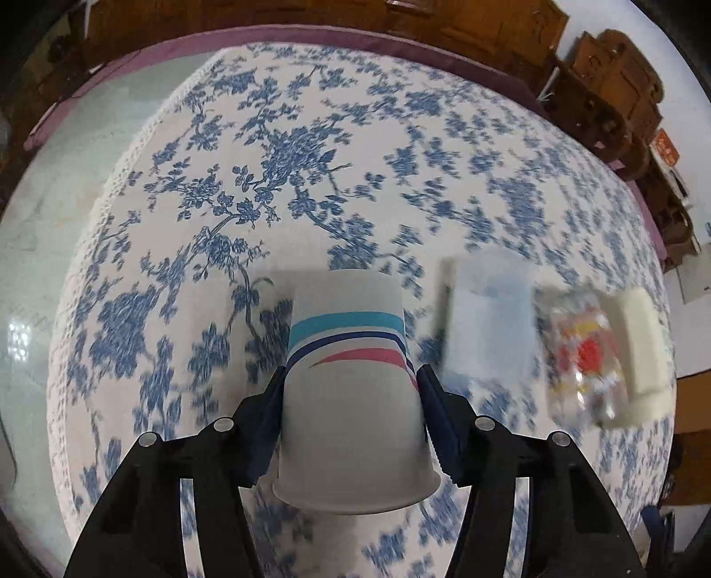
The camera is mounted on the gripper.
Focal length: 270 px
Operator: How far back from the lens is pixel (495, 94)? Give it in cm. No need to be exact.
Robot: 33 centimetres
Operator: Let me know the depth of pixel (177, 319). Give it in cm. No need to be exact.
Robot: 15 centimetres
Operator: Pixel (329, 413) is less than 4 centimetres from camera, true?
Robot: nope
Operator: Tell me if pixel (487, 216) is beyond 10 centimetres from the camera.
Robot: yep
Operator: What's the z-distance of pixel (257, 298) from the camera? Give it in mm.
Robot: 166 millimetres
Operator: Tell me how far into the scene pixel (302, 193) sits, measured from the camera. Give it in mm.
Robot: 194 millimetres
